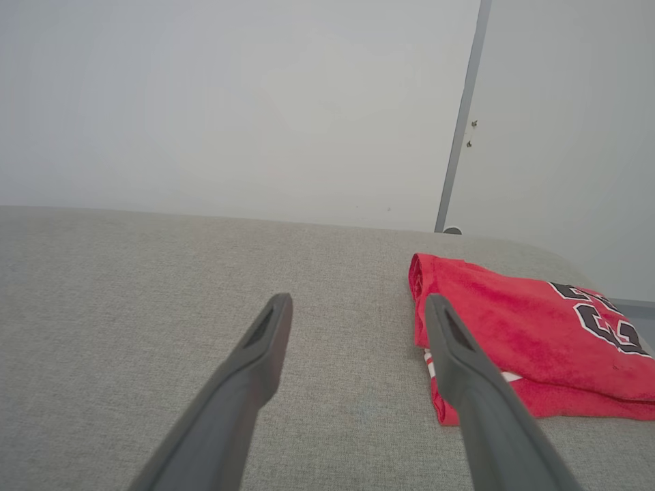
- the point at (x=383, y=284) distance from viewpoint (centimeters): 36
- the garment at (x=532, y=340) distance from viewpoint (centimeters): 26
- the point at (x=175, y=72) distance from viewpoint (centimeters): 59
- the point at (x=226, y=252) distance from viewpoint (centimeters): 40
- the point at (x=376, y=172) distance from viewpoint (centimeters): 66
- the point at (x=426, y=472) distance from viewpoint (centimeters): 20
